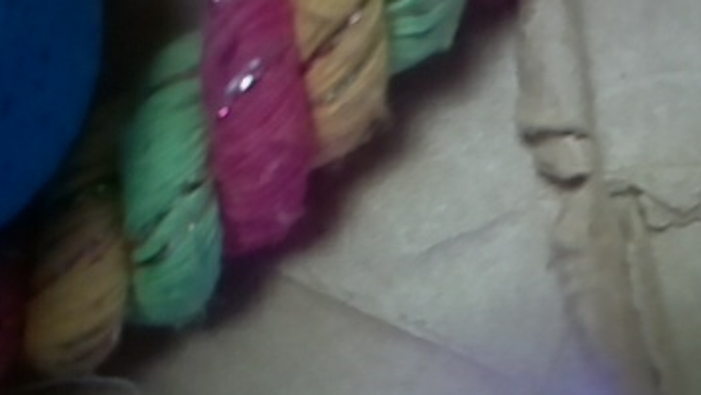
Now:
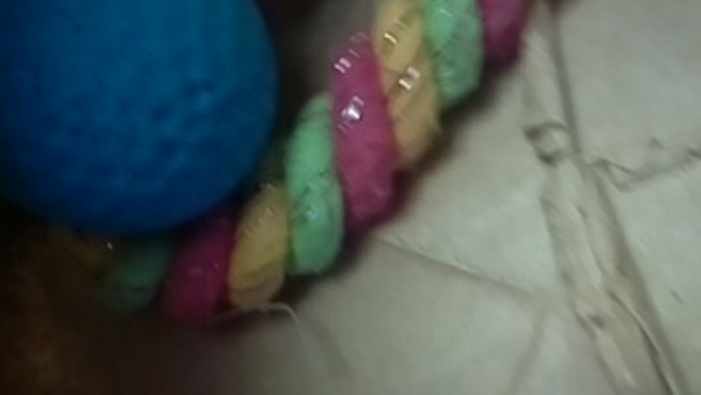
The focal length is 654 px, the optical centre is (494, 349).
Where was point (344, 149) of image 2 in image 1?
[227, 146]
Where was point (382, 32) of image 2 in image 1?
out of view
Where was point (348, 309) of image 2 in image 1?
[232, 376]
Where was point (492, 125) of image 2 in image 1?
[470, 115]
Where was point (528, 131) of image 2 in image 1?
[528, 133]
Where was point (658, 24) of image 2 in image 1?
out of view
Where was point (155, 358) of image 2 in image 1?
out of view
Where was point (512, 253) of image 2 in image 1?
[488, 313]
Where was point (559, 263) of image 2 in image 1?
[560, 334]
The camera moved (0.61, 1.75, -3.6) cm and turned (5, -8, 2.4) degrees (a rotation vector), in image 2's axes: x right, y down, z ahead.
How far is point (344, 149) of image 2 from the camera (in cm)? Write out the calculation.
Match in image 1: (227, 146)
Lens distortion: small
Corrected for the turn = (227, 146) rotated by (-5, 8, -2.4) degrees = (326, 223)
Parallax in y = 223 − 149 = 74 px
Pixels from centre = 223 − 349 = -126 px
Depth = (focal length × move down − pixels from centre × move ahead) / parallax = (654 × 1.75 − (-126) × (-3.6)) / 74 = (1144.5 − 453.6) / 74 = 690.9 / 74 = 9.3 cm
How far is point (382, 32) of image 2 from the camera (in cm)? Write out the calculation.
Match in image 1: out of view, so can't triangulate
Estimated depth ≈ 9.2 cm
